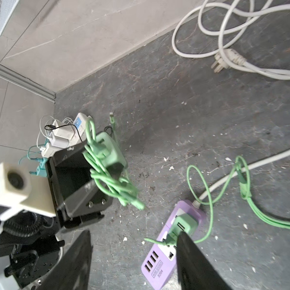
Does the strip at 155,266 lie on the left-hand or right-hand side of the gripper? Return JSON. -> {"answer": "right"}
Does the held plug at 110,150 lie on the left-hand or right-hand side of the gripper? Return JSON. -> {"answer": "left"}
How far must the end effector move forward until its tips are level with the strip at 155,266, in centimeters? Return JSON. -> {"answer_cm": 11}
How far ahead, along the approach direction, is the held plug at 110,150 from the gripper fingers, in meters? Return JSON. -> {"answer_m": 0.10}
